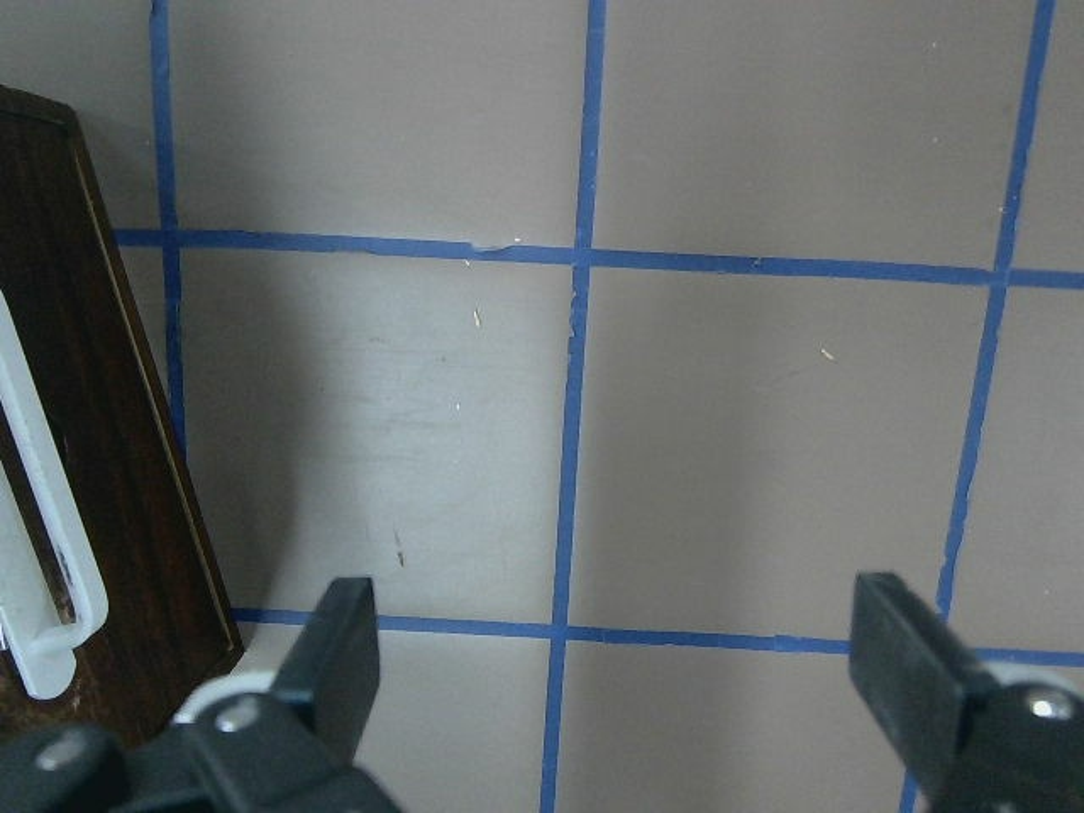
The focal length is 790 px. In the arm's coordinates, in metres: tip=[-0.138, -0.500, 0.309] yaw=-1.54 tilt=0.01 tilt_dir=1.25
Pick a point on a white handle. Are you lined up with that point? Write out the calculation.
White handle: pixel (39, 642)
Going straight down, the gripper lands at: (593, 363)
Error right in the picture ~ -0.230 m
Error up in the picture ~ -0.087 m
Picture right, in the arm's axes = (cos(yaw), sin(yaw)) = (cos(-1.54), sin(-1.54)) = (0.031, -1.000)
Picture up, in the arm's axes = (-sin(yaw), cos(yaw)) = (1.000, 0.031)
Move = error right * picture right + error up * picture up = -0.230 * (0.031, -1.000) + (-0.087) * (1.000, 0.031) = (-0.094, 0.227) m
New position = tip + move = (-0.138, -0.500) + (-0.094, 0.227) = (-0.232, -0.273) m
Distance to move = sqrt((-0.094)**2 + 0.227**2) = 0.246 m
Lined up (within 0.02 m)? 0.246 >= 0.02, so no
